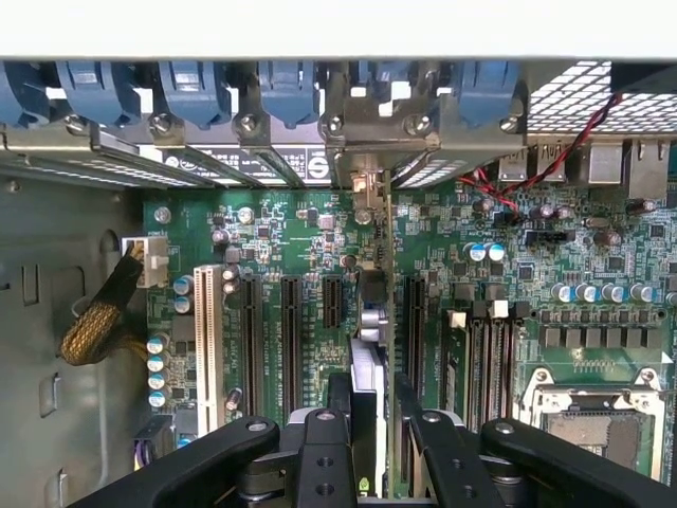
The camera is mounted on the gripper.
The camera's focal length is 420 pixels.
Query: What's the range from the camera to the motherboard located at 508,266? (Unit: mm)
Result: 210 mm, roughly.
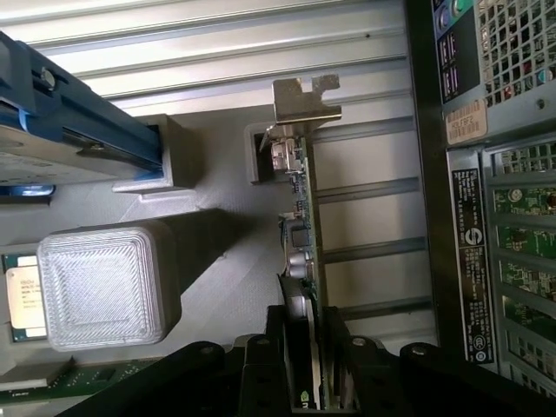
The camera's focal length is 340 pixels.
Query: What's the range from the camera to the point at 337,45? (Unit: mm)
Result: 218 mm, roughly.
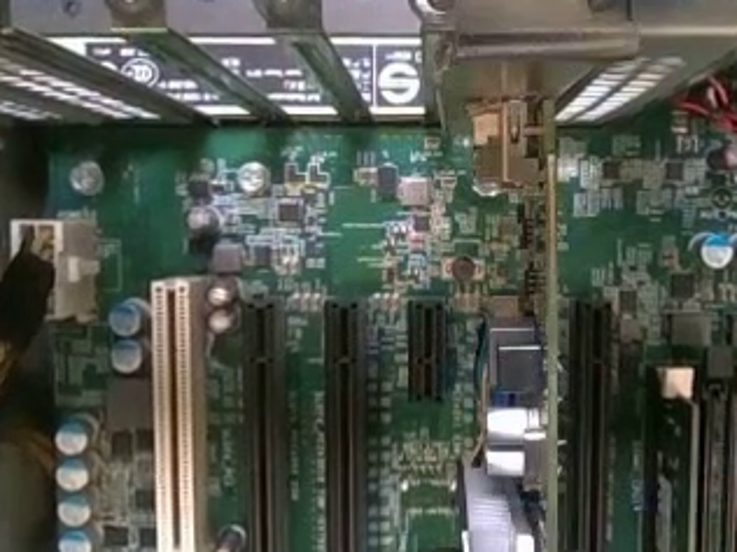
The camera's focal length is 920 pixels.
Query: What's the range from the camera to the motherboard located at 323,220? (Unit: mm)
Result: 232 mm, roughly.
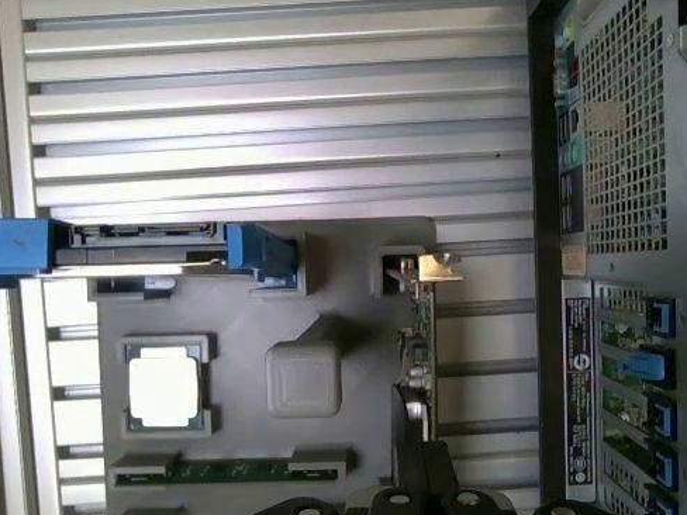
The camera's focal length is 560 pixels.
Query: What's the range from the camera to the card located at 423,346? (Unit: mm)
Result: 282 mm, roughly.
